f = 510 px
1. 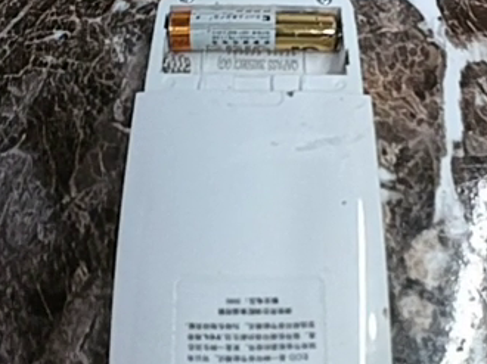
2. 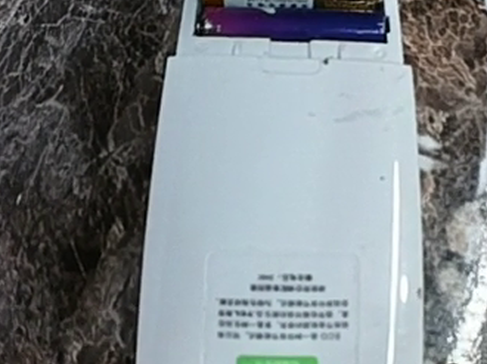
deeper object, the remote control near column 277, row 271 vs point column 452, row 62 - Point column 452, row 62.
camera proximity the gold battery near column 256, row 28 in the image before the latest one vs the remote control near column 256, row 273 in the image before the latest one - The remote control.
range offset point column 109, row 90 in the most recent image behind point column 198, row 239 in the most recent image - 29 mm.
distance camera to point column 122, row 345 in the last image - 108 mm.
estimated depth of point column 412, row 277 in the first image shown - 113 mm.
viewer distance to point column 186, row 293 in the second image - 94 mm.
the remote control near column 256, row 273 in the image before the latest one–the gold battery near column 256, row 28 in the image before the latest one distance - 61 mm.
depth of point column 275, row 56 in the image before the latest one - 122 mm.
